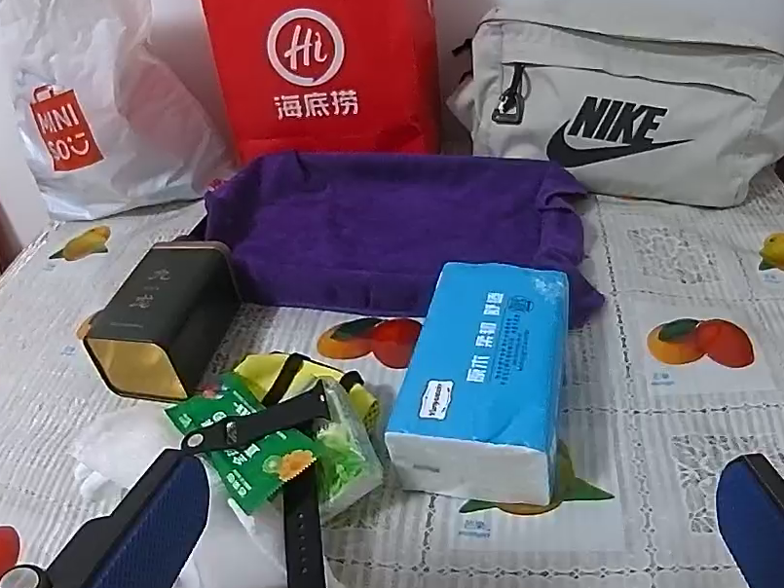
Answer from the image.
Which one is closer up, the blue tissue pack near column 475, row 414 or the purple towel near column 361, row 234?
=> The blue tissue pack is nearer.
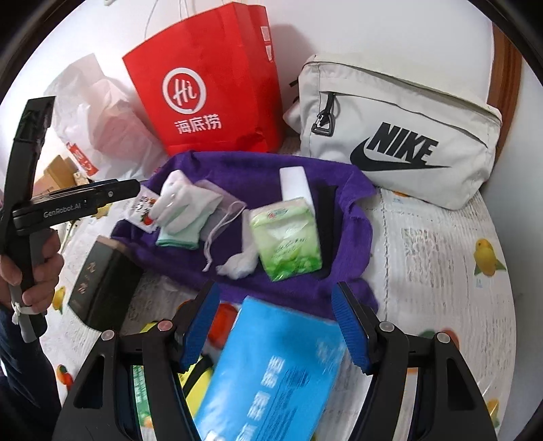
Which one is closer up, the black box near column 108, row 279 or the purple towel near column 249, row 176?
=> The black box is nearer.
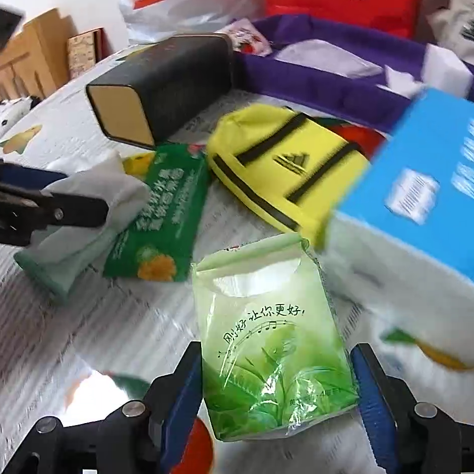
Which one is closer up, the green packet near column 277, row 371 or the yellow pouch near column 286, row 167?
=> The green packet is nearer.
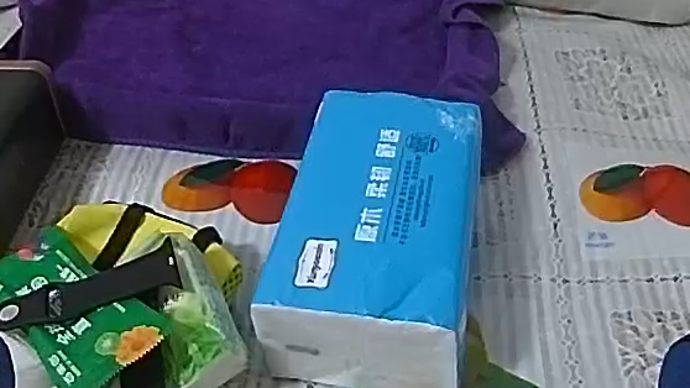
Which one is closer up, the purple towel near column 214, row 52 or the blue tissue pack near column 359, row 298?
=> The blue tissue pack is nearer.
